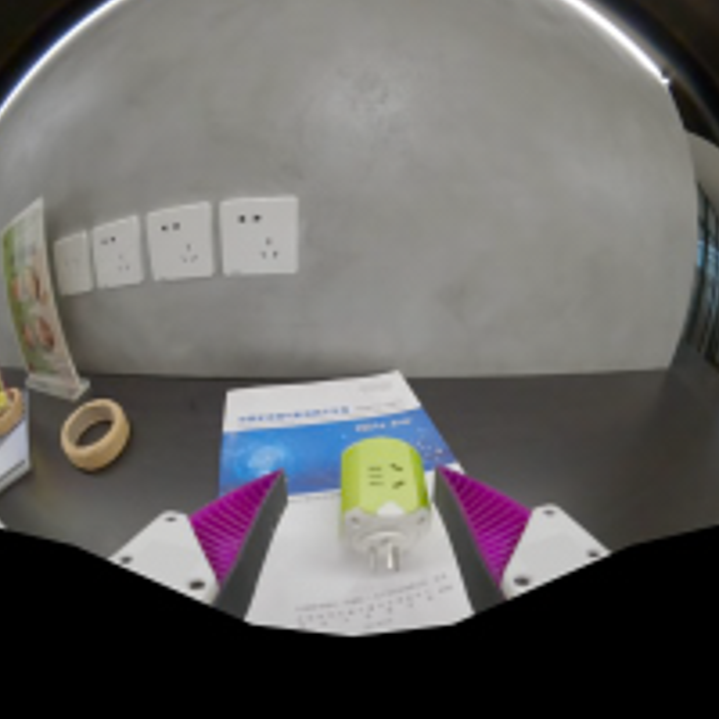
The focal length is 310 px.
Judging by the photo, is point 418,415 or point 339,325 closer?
point 418,415

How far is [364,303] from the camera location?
1.220ft

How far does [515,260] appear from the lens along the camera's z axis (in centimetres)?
35.6

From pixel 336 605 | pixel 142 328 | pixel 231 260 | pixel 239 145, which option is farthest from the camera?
pixel 142 328

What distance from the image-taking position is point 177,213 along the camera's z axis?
287 mm

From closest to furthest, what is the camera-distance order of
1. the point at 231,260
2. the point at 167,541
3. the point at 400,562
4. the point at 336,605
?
1. the point at 167,541
2. the point at 336,605
3. the point at 400,562
4. the point at 231,260

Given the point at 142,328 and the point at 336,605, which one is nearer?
the point at 336,605

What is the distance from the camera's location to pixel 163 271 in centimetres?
31.9

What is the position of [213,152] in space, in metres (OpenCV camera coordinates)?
(-0.159, -0.226, 0.261)

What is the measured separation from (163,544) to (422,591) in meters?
0.174

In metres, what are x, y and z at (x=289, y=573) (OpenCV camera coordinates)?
(-0.048, 0.150, 0.178)

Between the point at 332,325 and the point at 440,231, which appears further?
the point at 332,325

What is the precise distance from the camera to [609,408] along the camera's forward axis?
0.378 m

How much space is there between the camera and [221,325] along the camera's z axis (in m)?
0.368

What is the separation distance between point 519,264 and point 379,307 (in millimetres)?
195

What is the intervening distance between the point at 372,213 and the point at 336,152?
0.080m

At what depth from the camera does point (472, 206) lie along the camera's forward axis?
31.9 cm

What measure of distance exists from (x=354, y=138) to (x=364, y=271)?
15.4 centimetres

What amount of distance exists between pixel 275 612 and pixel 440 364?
361mm

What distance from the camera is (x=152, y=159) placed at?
24.8cm

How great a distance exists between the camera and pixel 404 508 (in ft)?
0.564

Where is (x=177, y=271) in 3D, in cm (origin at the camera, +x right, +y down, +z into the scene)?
(-21.8, -10.5, 32.3)

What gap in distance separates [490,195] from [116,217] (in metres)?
0.465
